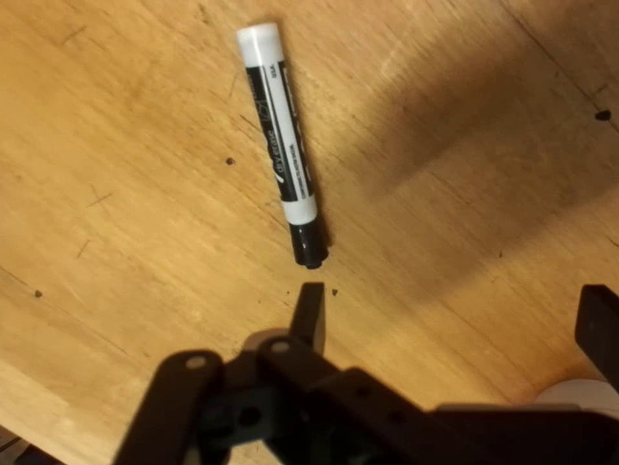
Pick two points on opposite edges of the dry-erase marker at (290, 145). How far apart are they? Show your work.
Real size: about 1.7 cm
Opposite edges: (267, 151), (303, 142)
Size in the image = sqrt((303 - 267)^2 + (151 - 142)^2) = 37 px
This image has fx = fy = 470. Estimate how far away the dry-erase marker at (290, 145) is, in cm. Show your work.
Distance = focal length * real size / size in the image = 470 * 1.7 / 37 = 21.6 cm
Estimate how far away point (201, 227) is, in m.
0.27
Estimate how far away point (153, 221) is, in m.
0.27
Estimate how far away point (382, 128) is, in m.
0.23
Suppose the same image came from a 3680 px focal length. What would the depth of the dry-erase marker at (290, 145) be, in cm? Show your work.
Distance = focal length * real size / size in the image = 3680 * 1.7 / 37 = 169.1 cm
